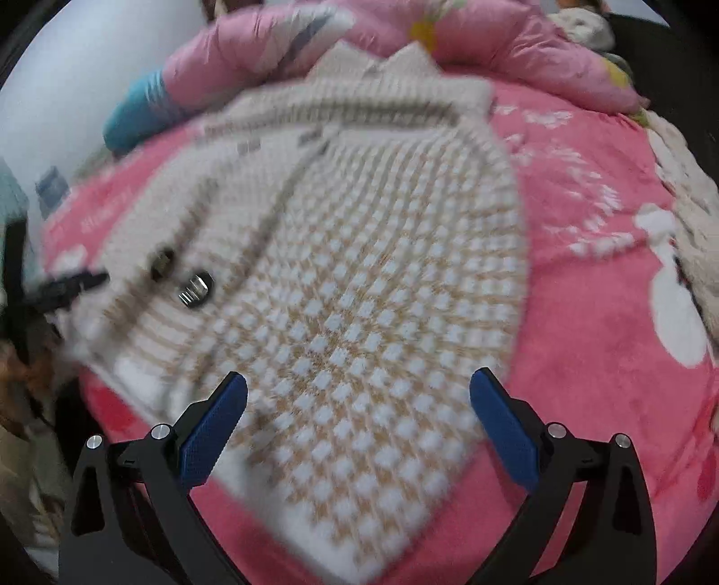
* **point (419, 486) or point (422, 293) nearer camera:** point (419, 486)
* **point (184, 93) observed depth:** 47.6 centimetres
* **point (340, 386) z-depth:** 12.6 centimetres
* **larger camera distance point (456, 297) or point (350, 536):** point (456, 297)
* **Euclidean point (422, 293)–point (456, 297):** 1.9 centimetres
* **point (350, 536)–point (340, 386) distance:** 7.2 centimetres
